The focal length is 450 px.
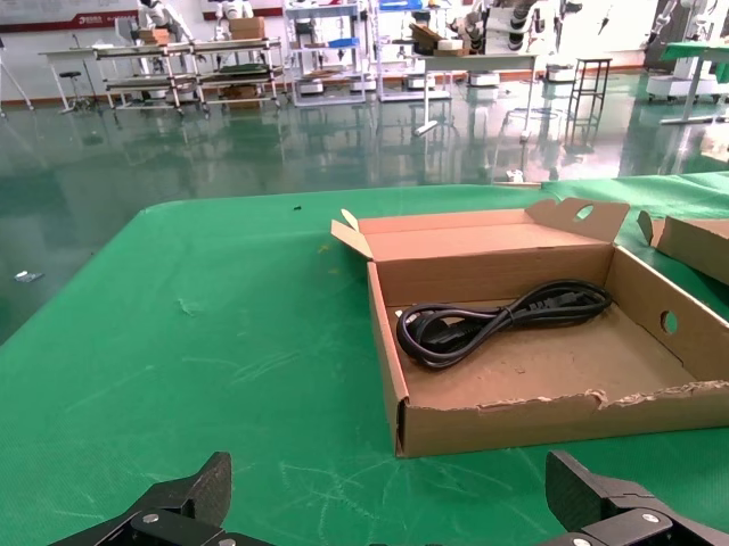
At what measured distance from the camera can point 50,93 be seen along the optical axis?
503.5 centimetres

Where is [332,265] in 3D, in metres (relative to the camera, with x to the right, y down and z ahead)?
(-0.036, -0.006, 0.554)

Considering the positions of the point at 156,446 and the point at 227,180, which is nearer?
the point at 156,446

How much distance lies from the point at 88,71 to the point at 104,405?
573.8 centimetres

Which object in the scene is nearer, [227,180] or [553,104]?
[227,180]

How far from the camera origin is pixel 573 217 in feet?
1.75

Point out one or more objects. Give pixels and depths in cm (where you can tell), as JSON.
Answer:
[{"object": "smaller box", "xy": [513, 422], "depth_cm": 28.4}, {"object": "cord", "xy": [490, 324]}]

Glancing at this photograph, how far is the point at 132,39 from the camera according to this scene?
4.63 meters

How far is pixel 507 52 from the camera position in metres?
2.82

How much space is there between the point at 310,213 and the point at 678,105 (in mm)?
4923

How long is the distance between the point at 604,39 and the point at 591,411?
548.4 centimetres

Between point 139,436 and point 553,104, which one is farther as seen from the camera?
point 553,104

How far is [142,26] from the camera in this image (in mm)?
4425

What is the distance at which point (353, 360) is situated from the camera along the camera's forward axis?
397 mm

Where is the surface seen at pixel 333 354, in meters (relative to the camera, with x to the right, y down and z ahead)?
(-0.026, 0.076, 0.406)

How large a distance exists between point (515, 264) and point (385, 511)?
0.903 ft

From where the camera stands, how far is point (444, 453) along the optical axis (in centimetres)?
29.7

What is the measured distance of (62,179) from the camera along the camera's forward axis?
130.03 inches
